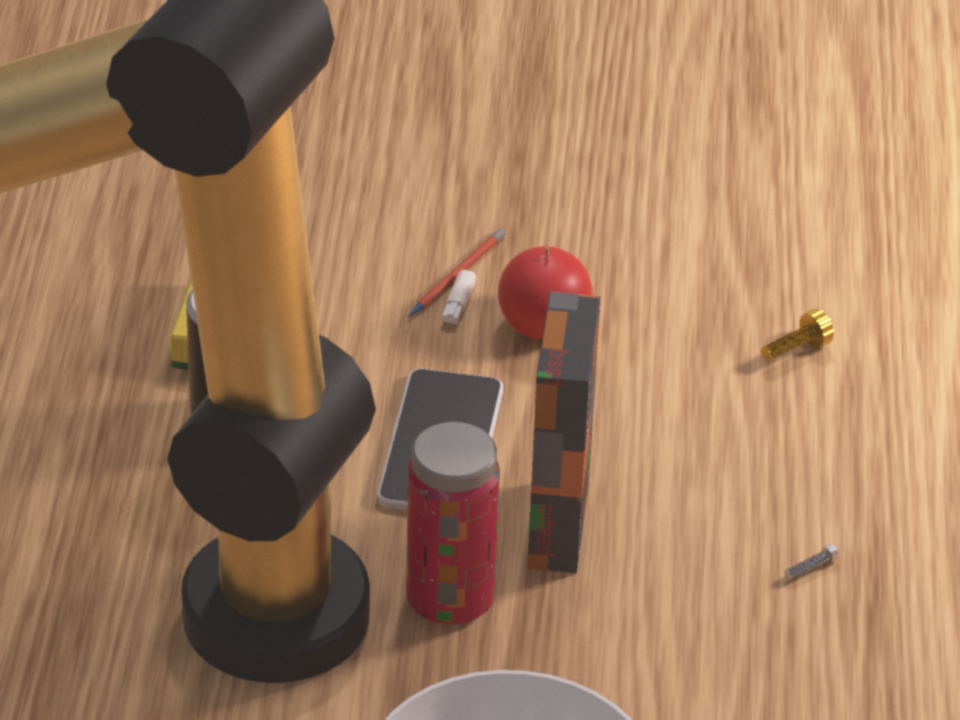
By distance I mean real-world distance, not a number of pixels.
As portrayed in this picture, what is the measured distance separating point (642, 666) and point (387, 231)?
0.503m

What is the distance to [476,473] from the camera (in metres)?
2.249

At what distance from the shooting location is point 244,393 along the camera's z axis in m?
2.157

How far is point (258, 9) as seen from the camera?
2.012 m

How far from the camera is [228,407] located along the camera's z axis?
217.1 cm

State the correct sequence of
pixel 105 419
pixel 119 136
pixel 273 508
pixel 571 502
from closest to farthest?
1. pixel 119 136
2. pixel 273 508
3. pixel 571 502
4. pixel 105 419

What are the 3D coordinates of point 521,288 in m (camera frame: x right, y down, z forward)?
(0.031, -0.054, 2.530)

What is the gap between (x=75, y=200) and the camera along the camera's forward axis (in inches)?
105.65

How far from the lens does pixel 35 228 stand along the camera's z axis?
2656 mm

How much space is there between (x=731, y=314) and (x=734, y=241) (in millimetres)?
90

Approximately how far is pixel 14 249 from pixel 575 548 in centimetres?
55.3

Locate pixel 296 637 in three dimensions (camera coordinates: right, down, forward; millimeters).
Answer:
(-124, 187, 2277)

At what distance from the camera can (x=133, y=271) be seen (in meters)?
2.619

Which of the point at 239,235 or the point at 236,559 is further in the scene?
the point at 236,559

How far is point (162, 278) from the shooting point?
8.574 feet

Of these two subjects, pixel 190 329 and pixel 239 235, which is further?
pixel 190 329

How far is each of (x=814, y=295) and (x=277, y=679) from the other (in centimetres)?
58.2
